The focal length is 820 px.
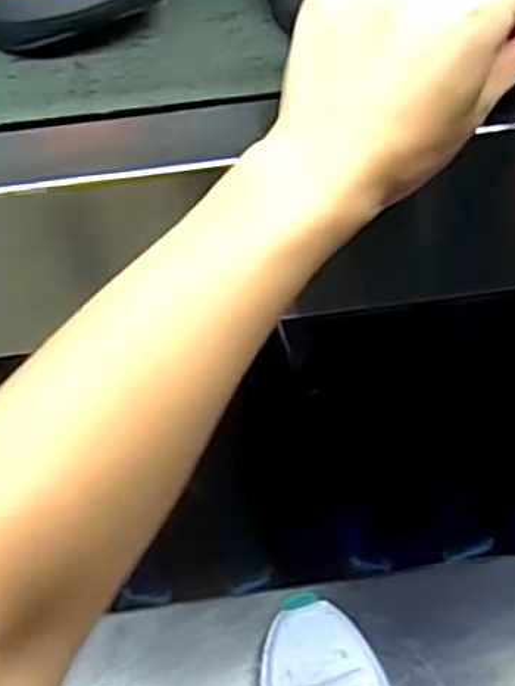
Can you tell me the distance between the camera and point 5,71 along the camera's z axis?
1.225 feet

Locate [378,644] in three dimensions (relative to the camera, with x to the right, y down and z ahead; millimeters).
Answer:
(85, 221, 623)

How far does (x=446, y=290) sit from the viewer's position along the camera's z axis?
816 millimetres

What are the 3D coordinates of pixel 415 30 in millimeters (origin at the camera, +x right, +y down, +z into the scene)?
(50, -103, 283)

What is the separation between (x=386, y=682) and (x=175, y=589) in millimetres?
197

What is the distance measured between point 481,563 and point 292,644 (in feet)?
0.592

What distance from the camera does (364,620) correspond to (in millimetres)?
636

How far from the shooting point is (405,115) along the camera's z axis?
11.27 inches

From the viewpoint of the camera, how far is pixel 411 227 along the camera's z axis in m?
0.801

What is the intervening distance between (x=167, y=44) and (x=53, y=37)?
2.23 inches

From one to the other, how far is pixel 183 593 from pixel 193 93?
471 millimetres

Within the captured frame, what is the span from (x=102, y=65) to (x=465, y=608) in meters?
0.492

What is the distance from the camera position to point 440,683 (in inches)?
24.23

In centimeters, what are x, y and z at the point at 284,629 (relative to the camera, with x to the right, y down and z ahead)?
(1.7, 20.5, 59.7)

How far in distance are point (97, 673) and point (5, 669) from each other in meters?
0.426

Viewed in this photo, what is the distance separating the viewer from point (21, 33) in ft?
1.222

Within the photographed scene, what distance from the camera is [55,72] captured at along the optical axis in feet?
1.233

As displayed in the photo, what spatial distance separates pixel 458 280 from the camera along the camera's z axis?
2.679 ft
